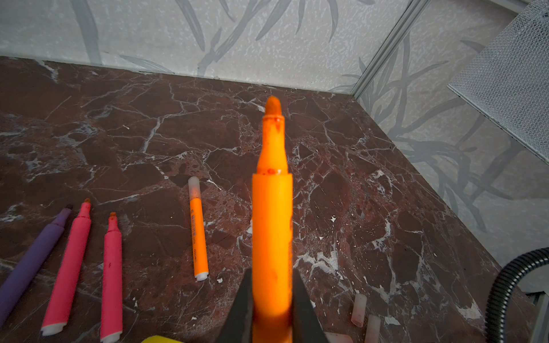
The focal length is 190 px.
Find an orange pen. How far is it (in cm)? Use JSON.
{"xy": [271, 181], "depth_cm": 6.4}
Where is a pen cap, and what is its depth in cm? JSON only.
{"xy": [193, 181], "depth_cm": 28.8}
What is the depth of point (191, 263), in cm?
23.7
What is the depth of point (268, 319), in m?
0.066
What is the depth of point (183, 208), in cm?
27.2
